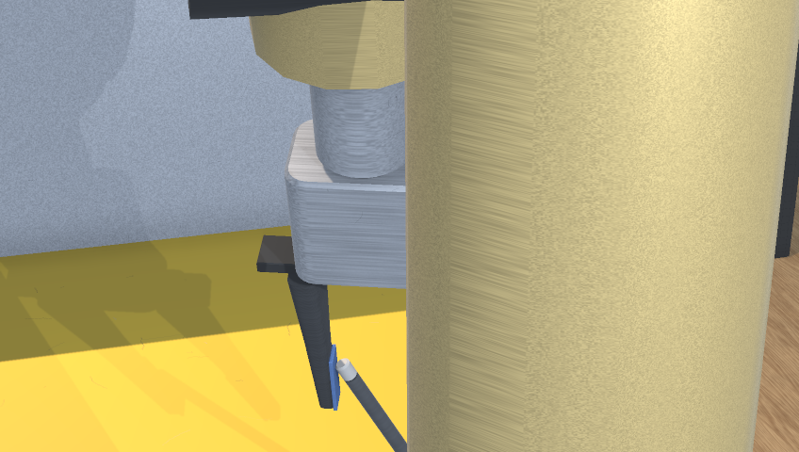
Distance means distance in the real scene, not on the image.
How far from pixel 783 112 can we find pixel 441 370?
0.287 ft

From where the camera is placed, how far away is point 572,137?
25.2 centimetres

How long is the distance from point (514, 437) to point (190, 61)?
3.052ft

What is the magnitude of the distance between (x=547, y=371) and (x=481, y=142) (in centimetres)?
4.8

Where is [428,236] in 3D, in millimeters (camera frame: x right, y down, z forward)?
(6, 2, 282)

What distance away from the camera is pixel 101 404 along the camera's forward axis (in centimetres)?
97.1

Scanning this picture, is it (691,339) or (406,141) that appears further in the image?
(406,141)

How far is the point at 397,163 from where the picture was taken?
1.779 ft

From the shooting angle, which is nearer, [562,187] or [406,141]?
[562,187]

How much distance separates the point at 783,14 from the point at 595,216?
0.052 m

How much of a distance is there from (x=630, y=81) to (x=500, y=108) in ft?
0.082

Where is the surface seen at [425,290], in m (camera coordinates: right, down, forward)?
(0.005, 0.014, 0.288)

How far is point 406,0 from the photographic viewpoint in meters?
0.274

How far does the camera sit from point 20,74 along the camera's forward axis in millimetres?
1138

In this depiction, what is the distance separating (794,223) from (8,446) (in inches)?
100.81

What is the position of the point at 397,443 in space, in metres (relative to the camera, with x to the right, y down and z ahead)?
(-0.001, 0.109, 0.683)

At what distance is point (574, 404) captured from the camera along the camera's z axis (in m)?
0.274

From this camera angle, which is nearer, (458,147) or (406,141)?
(458,147)

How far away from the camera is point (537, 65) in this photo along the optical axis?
0.812 feet

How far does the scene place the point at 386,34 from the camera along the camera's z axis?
1.549 feet

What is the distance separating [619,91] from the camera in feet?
0.809
